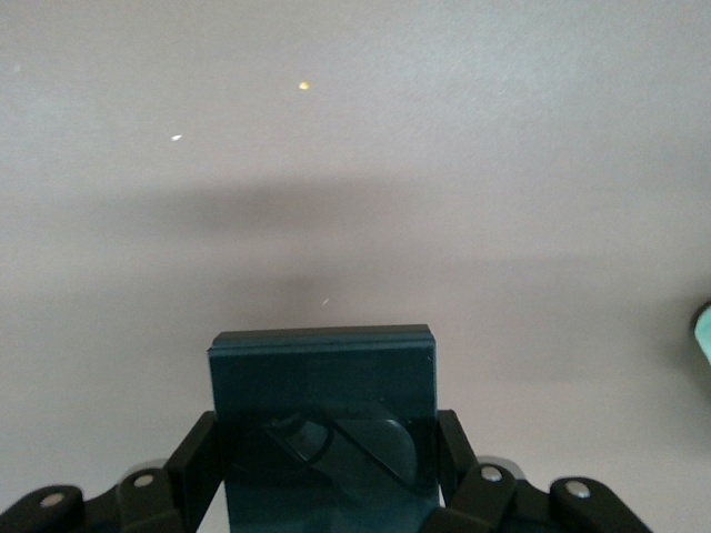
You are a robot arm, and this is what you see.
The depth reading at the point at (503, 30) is 9.2 inches.
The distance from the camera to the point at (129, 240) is 10.9 inches.
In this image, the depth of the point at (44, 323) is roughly 11.6 inches.
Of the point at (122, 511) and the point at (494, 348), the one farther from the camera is the point at (494, 348).
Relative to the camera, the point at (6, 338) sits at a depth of 11.8 inches.
